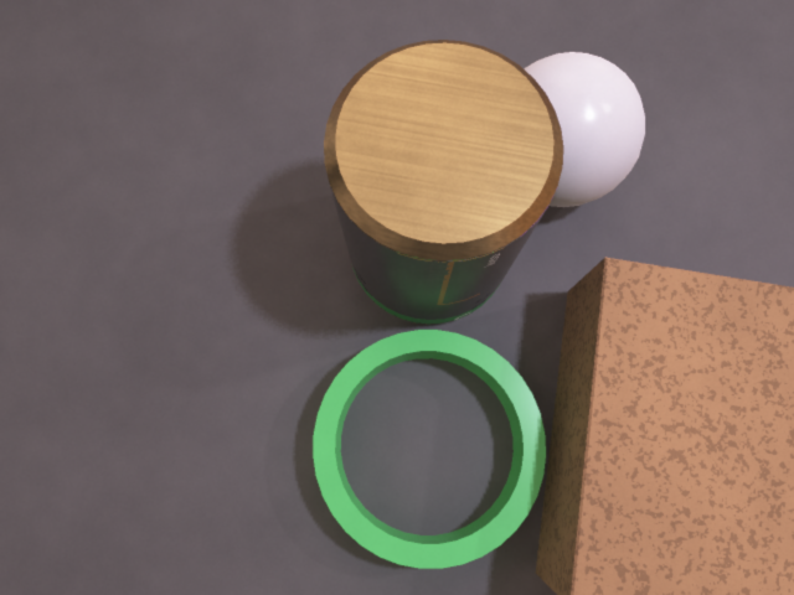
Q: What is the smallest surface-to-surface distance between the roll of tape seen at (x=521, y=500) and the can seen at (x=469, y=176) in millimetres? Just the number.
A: 6
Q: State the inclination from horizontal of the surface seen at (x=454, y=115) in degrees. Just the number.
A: 0
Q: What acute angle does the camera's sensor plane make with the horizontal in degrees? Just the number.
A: 13
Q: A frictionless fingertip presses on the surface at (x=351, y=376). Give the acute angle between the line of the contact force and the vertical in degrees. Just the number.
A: 1
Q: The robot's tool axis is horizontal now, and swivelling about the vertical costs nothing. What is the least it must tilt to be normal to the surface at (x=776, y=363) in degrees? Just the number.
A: 90
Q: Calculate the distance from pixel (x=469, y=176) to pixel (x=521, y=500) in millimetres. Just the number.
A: 134
